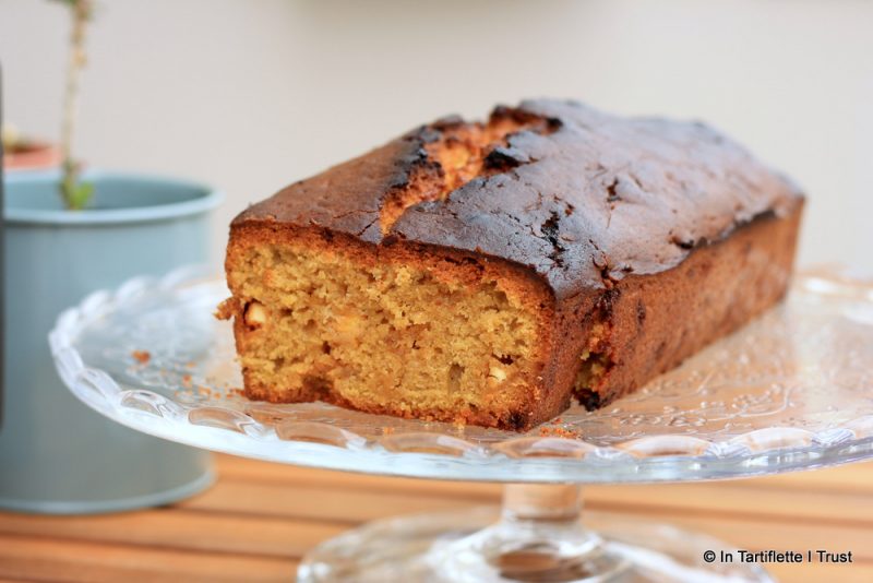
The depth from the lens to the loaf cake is 569 millimeters.
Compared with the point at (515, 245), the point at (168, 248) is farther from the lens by 174 millimeters.
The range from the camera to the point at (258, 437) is 547 millimeters.
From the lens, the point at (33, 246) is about 727 millimeters away.
